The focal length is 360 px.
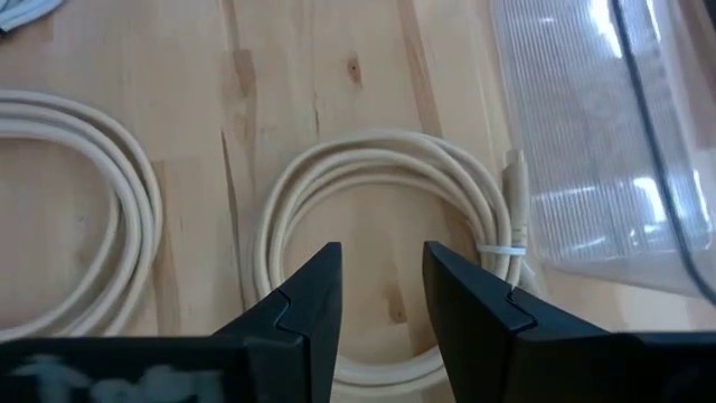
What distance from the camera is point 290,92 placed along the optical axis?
220 mm

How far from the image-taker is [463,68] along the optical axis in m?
0.237

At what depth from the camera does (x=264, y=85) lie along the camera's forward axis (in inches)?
8.61

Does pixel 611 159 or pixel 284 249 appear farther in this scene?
pixel 611 159

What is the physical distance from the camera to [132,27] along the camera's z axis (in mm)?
216

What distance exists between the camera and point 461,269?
9.0cm

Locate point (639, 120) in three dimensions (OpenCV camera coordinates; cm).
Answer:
(19.3, -5.5, 24.5)

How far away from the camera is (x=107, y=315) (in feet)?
0.607

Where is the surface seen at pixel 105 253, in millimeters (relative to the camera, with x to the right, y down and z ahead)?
(-132, 28, 190)

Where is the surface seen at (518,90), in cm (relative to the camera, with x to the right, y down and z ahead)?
(10.7, -7.3, 23.9)

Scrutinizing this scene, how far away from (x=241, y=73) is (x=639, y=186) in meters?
0.263

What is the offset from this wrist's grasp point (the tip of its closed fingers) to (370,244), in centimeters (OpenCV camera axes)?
(-0.2, 0.6, 9.9)

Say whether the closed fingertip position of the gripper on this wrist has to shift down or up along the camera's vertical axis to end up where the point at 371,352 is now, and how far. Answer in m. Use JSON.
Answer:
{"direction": "down", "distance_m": 0.063}

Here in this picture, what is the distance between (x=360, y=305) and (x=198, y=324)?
0.086 metres

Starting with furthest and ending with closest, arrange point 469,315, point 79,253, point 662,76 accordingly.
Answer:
point 662,76, point 79,253, point 469,315

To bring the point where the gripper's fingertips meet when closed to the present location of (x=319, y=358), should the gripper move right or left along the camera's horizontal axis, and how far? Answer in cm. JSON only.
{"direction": "left", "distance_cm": 1.8}

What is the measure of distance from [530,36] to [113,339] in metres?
0.287

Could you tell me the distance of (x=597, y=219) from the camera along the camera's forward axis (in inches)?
8.91

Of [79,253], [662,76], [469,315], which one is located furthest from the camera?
[662,76]

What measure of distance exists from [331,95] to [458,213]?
10.4 centimetres

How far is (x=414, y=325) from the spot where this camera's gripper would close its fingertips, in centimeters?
10.8

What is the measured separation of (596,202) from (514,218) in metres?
0.065

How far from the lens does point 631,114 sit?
0.245 m

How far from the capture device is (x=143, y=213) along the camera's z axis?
7.68 inches

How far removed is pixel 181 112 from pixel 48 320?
12.7 cm

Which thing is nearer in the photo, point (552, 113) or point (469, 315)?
point (469, 315)
